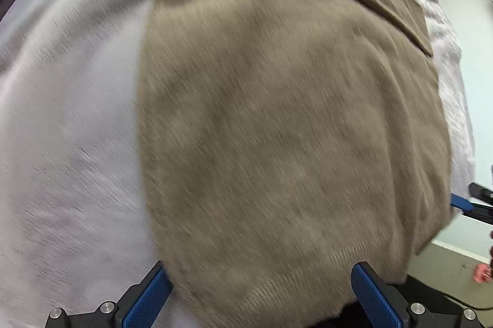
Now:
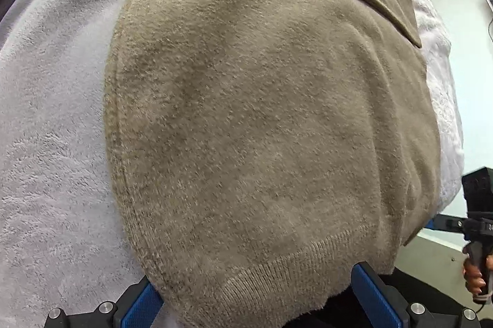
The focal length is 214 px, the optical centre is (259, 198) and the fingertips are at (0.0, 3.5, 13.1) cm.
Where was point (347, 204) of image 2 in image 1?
[364, 218]
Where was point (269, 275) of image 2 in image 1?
[292, 285]
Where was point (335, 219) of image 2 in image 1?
[353, 232]
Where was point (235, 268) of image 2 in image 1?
[260, 279]
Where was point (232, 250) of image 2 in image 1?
[257, 263]
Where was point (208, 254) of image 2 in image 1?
[234, 266]
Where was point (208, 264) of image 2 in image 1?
[234, 275]
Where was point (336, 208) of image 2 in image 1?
[353, 223]
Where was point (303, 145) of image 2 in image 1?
[324, 163]
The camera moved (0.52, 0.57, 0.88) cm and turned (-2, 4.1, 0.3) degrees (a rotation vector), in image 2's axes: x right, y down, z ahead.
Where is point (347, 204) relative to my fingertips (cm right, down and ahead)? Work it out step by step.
Same point in image 1: (364, 218)
Lens distortion: too large to triangulate
Estimated depth ≈ 14.2 cm
Right of the camera ≈ 6.2 cm
Down from the camera ≈ 0.4 cm
Offset = (right, down, depth) − fingertips = (6.2, 0.4, 14.2) − (0.0, 3.5, 13.1) = (6.2, -3.1, 1.1) cm
Is that point where the fingertips would close? no
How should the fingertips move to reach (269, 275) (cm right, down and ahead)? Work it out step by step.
Same point in image 1: (292, 285)
Lens distortion: small
Corrected for the turn = (292, 285) rotated by (2, -4.1, -0.3) degrees = (277, 276)
Shift in x = 277 − 269 = 8 px, too small to triangulate
Estimated depth ≈ 12.4 cm
Right of the camera = (x − centre x) × depth / focal length = (269 − 259) × 12.4 / 214 = 0.6 cm
Down from the camera = (y − centre y) × depth / focal length = (275 − 198) × 12.4 / 214 = 4.5 cm
Offset = (right, down, depth) − fingertips = (0.6, 4.5, 12.4) − (0.0, 3.5, 13.1) = (0.6, 1.0, -0.7) cm
Is that point where the fingertips would close? yes
